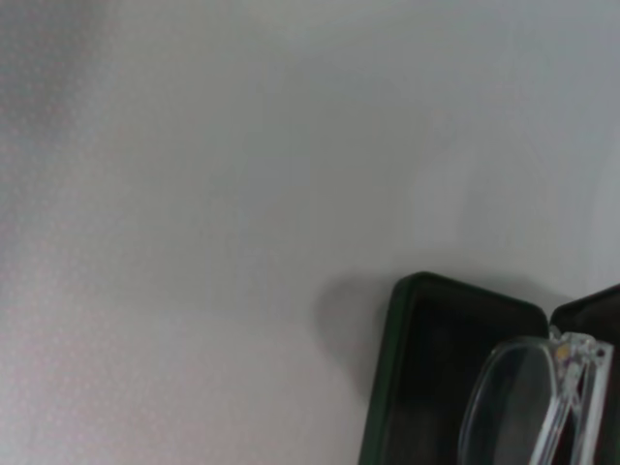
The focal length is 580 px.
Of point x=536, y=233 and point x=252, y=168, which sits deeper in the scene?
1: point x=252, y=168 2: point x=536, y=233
2

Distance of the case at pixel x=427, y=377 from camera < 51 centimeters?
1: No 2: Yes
2

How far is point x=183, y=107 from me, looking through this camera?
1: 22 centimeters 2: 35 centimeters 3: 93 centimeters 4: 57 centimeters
1

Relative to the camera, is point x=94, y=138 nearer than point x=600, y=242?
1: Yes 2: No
1

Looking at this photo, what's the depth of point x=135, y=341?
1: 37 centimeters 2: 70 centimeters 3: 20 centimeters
3

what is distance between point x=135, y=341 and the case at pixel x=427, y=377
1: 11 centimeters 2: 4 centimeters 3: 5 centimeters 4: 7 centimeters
1

